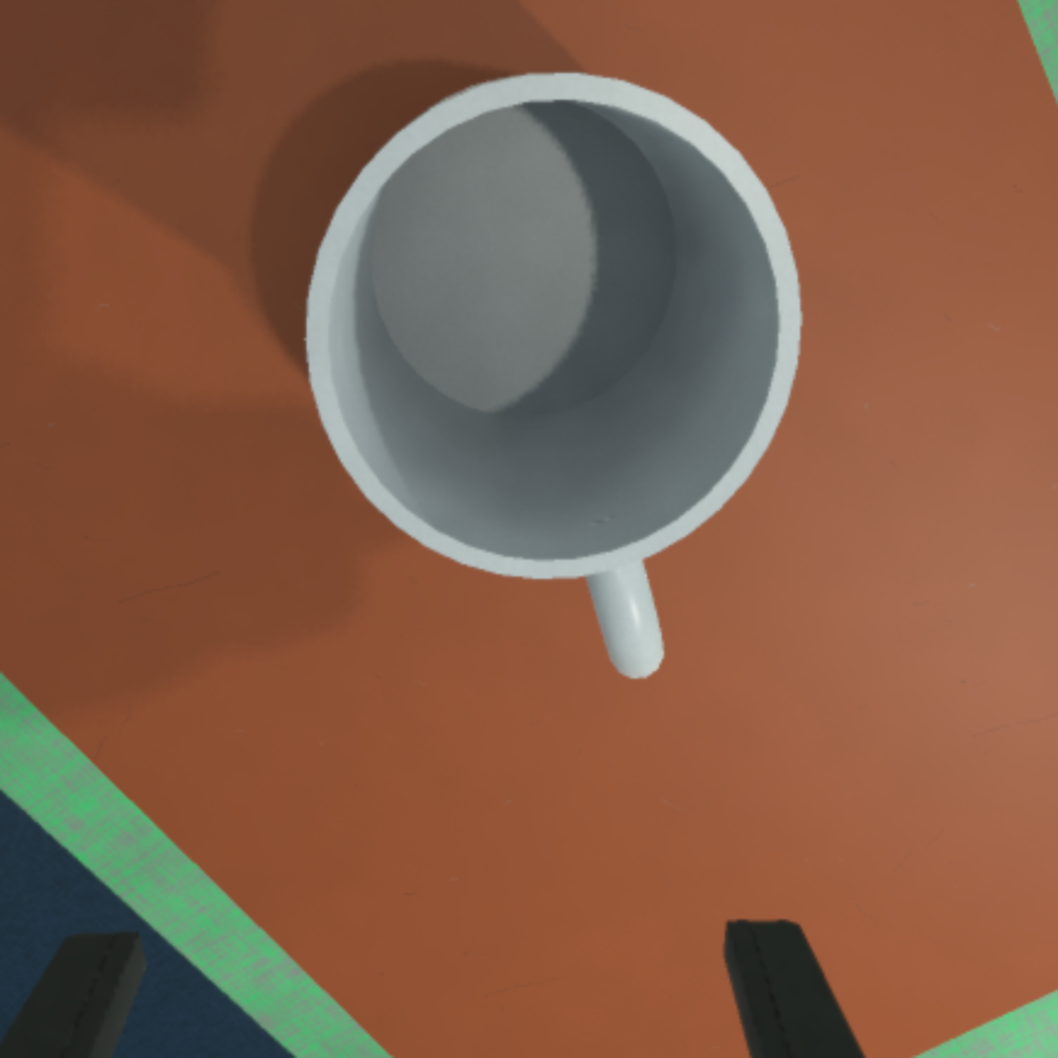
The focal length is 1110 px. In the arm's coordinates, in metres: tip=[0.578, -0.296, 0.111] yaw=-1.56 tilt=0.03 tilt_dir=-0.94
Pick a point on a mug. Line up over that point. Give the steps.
Mug: pixel (555, 334)
Going straight down, the gripper lands at: (447, 485)
Gap right in the picture ~ 0.023 m
Gap up in the picture ~ 0.034 m
Picture right, in the arm's axes = (cos(yaw), sin(yaw)) = (cos(-1.56), sin(-1.56)) = (0.011, -1.000)
Picture up, in the arm's axes = (-sin(yaw), cos(yaw)) = (1.000, 0.011)
Move = gap right * picture right + gap up * picture up = 0.023 * (0.011, -1.000) + 0.034 * (1.000, 0.011) = (0.034, -0.023) m
Goal = tip + move = (0.578, -0.296) + (0.034, -0.023) = (0.612, -0.319) m
Distance to move = sqrt(0.034**2 + (-0.023)**2) = 0.041 m
Lined up before moving (within 0.02 m)? 0.041 >= 0.02, so no
